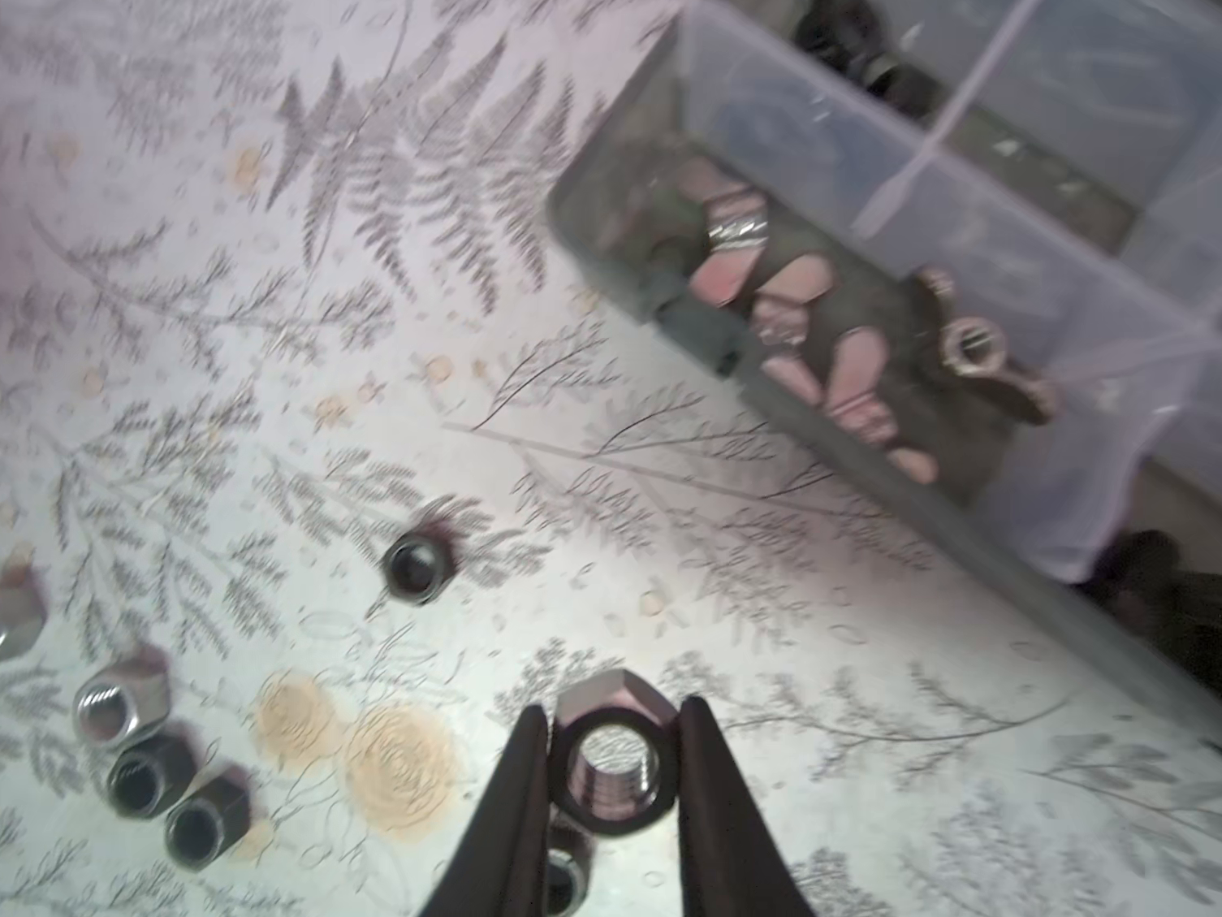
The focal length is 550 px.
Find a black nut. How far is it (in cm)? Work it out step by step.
Position in the image: (151, 772)
Endpoints: (134, 745), (166, 809)
Size in the image = √((166 − 134)² + (809 − 745)²) = 72 px
Physical size ≈ 2.2 cm
Distance from the camera = focal length × physical size ÷ size in the image = 550 × 2.2 ÷ 72 = 16.8 cm
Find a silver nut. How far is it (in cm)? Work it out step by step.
Position in the image: (124, 697)
Endpoints: (106, 667), (136, 740)
Size in the image = √((136 − 106)² + (740 − 667)²) = 79 px
Physical size ≈ 2.5 cm
Distance from the camera = focal length × physical size ÷ size in the image = 550 × 2.5 ÷ 79 = 17.4 cm
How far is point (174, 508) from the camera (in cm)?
20.2
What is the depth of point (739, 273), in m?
0.175
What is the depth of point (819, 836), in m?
0.174
